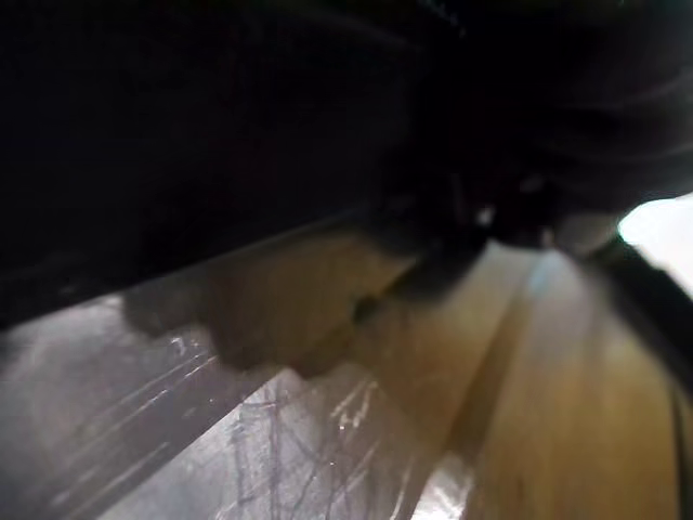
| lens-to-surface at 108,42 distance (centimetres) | 7.8 |
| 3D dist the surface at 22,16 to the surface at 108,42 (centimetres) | 2.0 |
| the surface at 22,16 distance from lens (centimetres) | 7.4 |
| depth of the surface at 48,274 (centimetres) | 8.8 |
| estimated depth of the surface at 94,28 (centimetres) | 7.7 |
